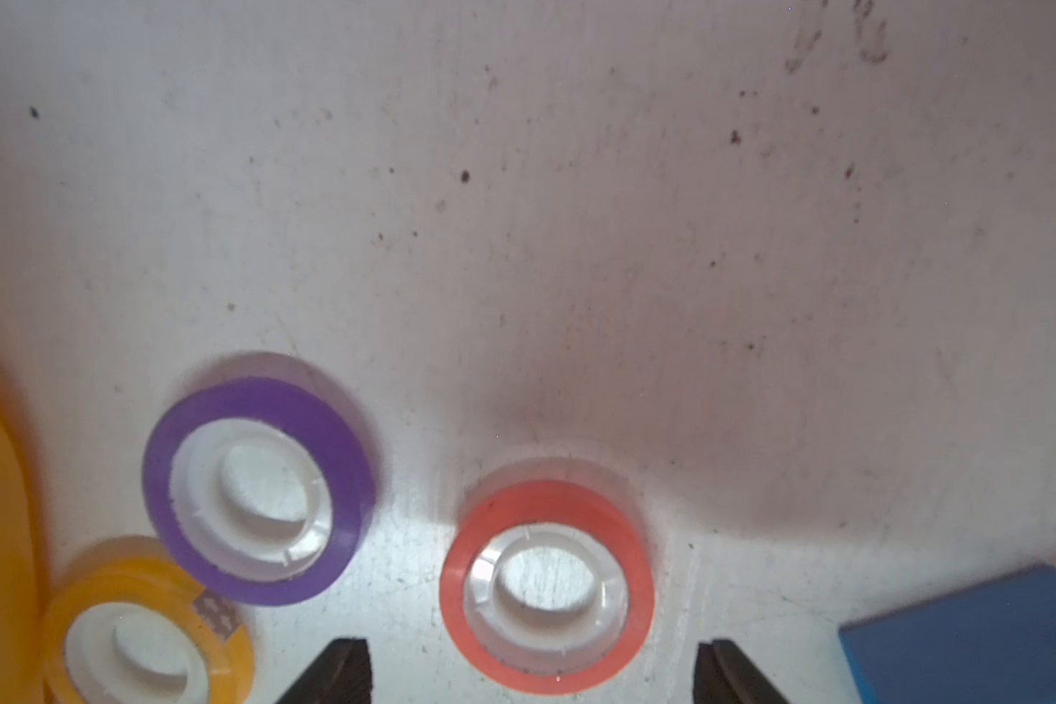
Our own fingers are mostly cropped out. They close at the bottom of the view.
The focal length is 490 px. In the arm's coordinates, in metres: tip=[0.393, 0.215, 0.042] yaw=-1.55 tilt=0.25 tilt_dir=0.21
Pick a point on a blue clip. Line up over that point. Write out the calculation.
Blue clip: pixel (998, 650)
Where the gripper would land: (556, 575)
Gap right in the image ≈ 0.099 m
Gap up in the image ≈ -0.006 m
Image right, in the arm's axes = (cos(yaw), sin(yaw)) = (cos(-1.55), sin(-1.55)) = (0.021, -1.000)
Image up, in the arm's axes = (-sin(yaw), cos(yaw)) = (1.000, 0.021)
Move = gap right * image right + gap up * image up = 0.099 * (0.021, -1.000) + (-0.006) * (1.000, 0.021) = (-0.004, -0.099) m
New position = tip + move = (0.393, 0.215) + (-0.004, -0.099) = (0.389, 0.116) m
Length of the move = sqrt((-0.004)^2 + (-0.099)^2) = 0.099 m
Lined up before moving (within 0.02 m)? 0.099 >= 0.02, so no
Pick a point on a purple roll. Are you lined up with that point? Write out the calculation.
Purple roll: pixel (258, 402)
Where the gripper would land: (556, 575)
Gap right in the image ≈ -0.069 m
Gap up in the image ≈ 0.043 m
Image right, in the arm's axes = (cos(yaw), sin(yaw)) = (cos(-1.55), sin(-1.55)) = (0.021, -1.000)
Image up, in the arm's axes = (-sin(yaw), cos(yaw)) = (1.000, 0.021)
Move = gap right * image right + gap up * image up = -0.069 * (0.021, -1.000) + 0.043 * (1.000, 0.021) = (0.042, 0.070) m
New position = tip + move = (0.393, 0.215) + (0.042, 0.070) = (0.435, 0.285) m
Length of the move = sqrt(0.042^2 + 0.070^2) = 0.082 m
Lined up (within 0.02 m)? 0.082 >= 0.02, so no
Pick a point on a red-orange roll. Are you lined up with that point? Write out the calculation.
Red-orange roll: pixel (546, 501)
Where the gripper would land: (556, 575)
Gap right in the image ≈ -0.003 m
Gap up in the image ≈ 0.021 m
Image right, in the arm's axes = (cos(yaw), sin(yaw)) = (cos(-1.55), sin(-1.55)) = (0.021, -1.000)
Image up, in the arm's axes = (-sin(yaw), cos(yaw)) = (1.000, 0.021)
Move = gap right * image right + gap up * image up = -0.003 * (0.021, -1.000) + 0.021 * (1.000, 0.021) = (0.021, 0.003) m
New position = tip + move = (0.393, 0.215) + (0.021, 0.003) = (0.414, 0.218) m
Length of the move = sqrt(0.021^2 + 0.003^2) = 0.021 m
Lined up (within 0.02 m)? 0.021 >= 0.02, so no
